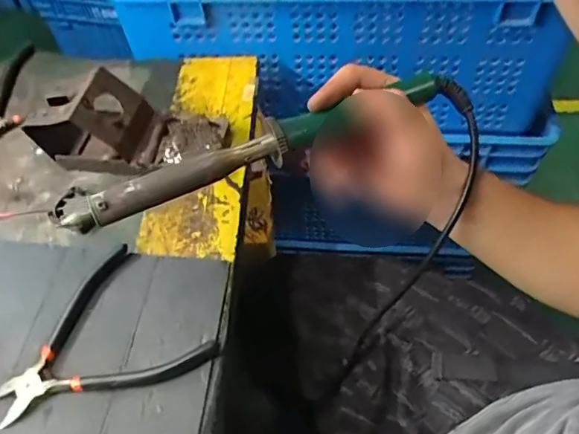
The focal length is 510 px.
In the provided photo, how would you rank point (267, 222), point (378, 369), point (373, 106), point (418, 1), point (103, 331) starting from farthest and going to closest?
point (267, 222) > point (418, 1) > point (378, 369) > point (103, 331) > point (373, 106)

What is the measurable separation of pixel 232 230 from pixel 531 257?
0.827 ft

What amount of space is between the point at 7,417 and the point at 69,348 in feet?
0.190

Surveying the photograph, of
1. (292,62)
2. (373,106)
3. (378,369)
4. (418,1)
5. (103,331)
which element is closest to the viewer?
(373,106)

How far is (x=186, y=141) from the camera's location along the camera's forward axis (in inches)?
19.82

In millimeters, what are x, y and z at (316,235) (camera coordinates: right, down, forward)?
(50, 34, 940)

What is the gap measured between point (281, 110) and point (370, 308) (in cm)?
29.9

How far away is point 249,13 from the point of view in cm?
58.8

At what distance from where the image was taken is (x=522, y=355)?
1.567 ft

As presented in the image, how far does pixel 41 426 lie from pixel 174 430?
9.2 centimetres

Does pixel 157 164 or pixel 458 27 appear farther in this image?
pixel 458 27

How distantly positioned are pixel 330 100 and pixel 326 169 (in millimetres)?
47

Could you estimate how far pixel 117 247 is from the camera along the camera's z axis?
17.04 inches

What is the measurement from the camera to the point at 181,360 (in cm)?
36.9

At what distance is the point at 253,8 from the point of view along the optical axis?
58.3 centimetres

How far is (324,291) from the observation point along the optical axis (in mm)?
582

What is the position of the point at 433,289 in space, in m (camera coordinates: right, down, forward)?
(0.147, 0.074, 0.520)

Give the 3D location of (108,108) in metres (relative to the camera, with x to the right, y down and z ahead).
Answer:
(-0.179, -0.107, 0.504)

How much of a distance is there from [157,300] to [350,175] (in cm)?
18.8

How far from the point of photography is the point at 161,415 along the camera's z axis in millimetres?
359

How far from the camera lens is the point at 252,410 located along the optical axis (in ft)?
2.187

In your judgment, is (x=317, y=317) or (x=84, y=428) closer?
(x=84, y=428)

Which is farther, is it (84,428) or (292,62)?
(292,62)
